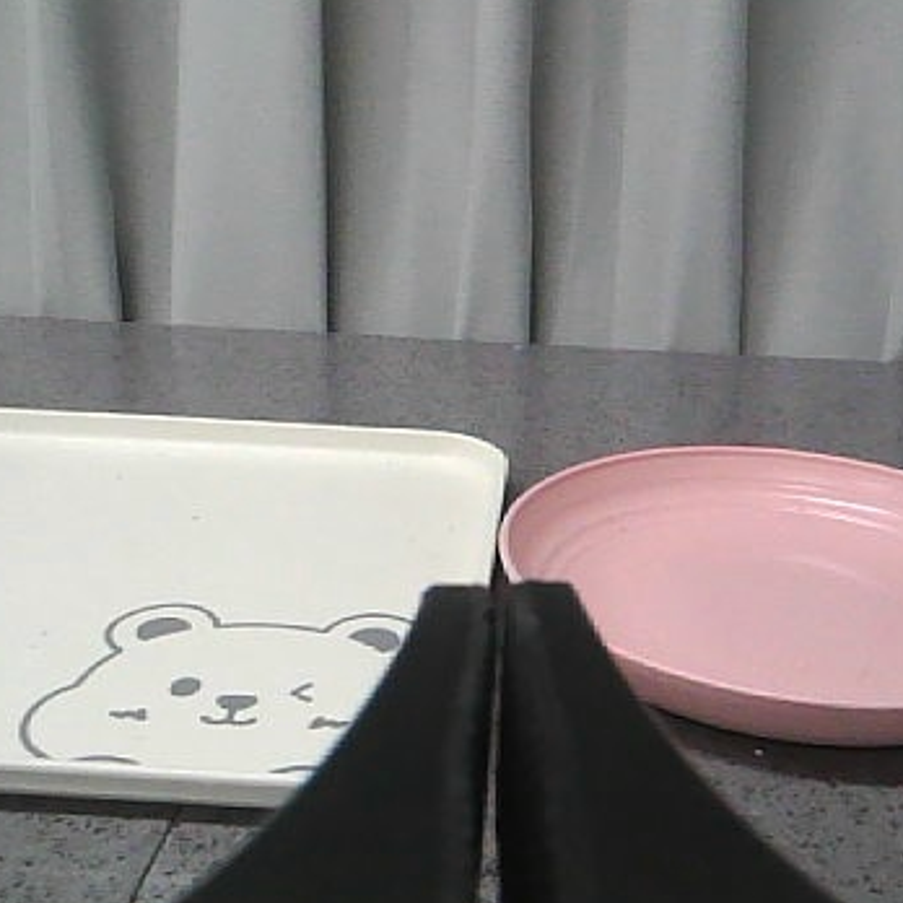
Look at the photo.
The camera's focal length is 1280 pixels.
Teleop check — nudging the hand 20 centimetres forward, would it still be short of the tray located at (131, 605)? Yes or no?
=> yes
How much approach distance remains between the fingertips and the pink plate? A rough figure will do. Say it as you would aloud.
=> twenty-nine centimetres
What's the lateral misalignment of the tray located at (131, 605) relative to the jaws? A rough figure will do. Say it as you would aloud.
=> left twelve centimetres
Would you say the pink plate is left or right of the gripper?
=> right
